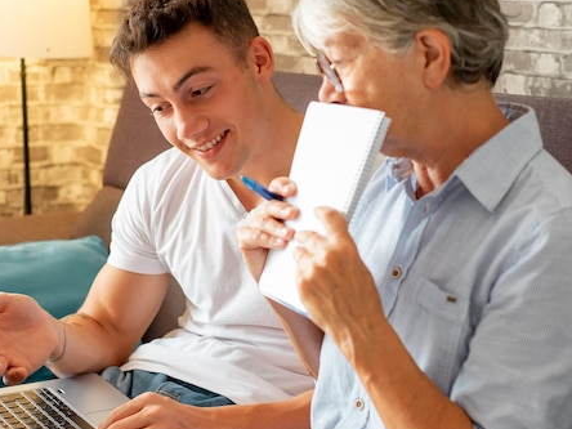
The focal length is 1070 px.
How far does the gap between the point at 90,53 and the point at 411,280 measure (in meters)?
2.28

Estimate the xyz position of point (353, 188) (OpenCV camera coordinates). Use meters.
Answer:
(0.07, -0.03, 1.18)

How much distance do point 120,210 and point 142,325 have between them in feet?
0.73

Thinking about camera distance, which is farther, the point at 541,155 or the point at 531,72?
the point at 531,72

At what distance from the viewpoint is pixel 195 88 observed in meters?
1.73

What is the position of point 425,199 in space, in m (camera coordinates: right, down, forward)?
(0.17, -0.02, 1.27)

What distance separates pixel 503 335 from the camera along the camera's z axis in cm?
111

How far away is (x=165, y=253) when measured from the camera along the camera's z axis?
1966 mm

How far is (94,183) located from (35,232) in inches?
40.1

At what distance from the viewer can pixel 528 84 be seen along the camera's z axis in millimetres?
2339

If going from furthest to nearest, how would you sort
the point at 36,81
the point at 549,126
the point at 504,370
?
the point at 36,81, the point at 549,126, the point at 504,370

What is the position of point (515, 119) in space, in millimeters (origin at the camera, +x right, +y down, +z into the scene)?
(282, -117, 1308)

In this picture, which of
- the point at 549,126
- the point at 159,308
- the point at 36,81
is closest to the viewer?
the point at 549,126

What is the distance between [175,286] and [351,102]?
115cm

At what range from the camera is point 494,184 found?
1.20 metres

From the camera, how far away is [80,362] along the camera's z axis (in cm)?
192

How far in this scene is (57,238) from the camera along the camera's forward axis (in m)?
2.84

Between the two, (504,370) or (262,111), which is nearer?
(504,370)

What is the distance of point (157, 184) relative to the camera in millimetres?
1983

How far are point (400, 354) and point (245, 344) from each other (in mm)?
734

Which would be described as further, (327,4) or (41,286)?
(41,286)

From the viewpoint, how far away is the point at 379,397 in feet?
3.73

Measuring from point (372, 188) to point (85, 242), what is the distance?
125cm
